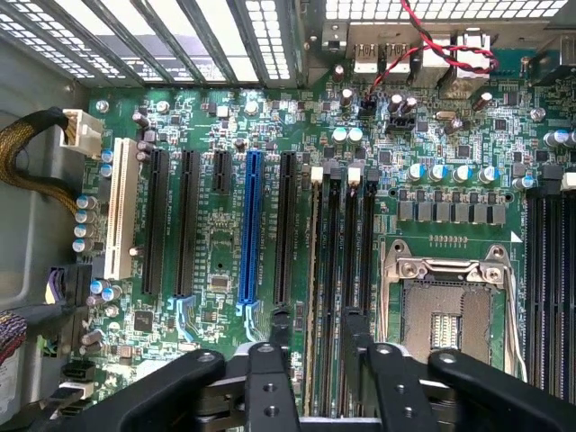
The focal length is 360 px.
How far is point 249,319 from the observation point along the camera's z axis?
0.20m

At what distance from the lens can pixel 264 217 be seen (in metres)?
0.22

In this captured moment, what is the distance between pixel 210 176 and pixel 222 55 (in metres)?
0.07

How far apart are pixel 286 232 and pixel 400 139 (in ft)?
0.29

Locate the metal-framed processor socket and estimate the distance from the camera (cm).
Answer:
(445, 305), 20.4 cm

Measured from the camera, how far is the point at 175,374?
0.299 feet

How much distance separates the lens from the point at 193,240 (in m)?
0.22

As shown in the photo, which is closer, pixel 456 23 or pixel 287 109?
pixel 456 23

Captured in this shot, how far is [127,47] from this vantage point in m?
0.18

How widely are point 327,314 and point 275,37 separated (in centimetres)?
15.1

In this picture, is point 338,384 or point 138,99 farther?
point 138,99

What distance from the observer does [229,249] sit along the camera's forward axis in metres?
0.22

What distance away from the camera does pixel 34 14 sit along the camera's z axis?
0.520ft

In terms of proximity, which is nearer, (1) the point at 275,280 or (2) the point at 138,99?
(1) the point at 275,280

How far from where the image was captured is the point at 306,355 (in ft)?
0.68

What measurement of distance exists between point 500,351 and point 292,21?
20.8cm

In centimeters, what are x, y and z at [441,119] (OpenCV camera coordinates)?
(9.2, -6.1, 21.1)

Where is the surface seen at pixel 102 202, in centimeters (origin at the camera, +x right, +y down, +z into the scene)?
(-12.0, -1.2, 22.8)
